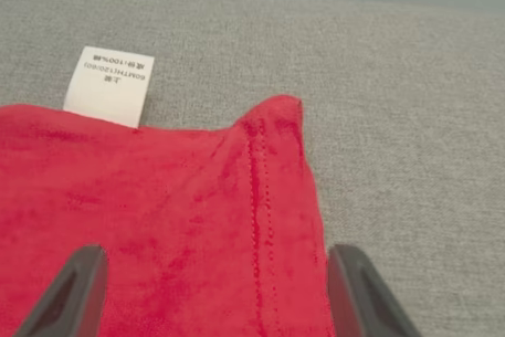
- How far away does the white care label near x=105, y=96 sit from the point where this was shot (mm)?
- 181 mm
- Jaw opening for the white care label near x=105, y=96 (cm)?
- 2.5 cm
